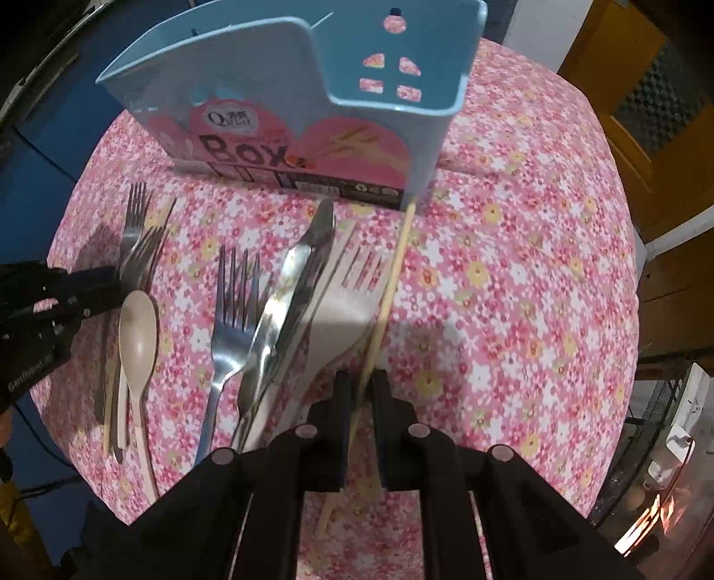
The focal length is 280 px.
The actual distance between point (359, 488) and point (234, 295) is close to 117 millimetres.
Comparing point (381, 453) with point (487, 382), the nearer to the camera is point (381, 453).
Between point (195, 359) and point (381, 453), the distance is 112 millimetres.
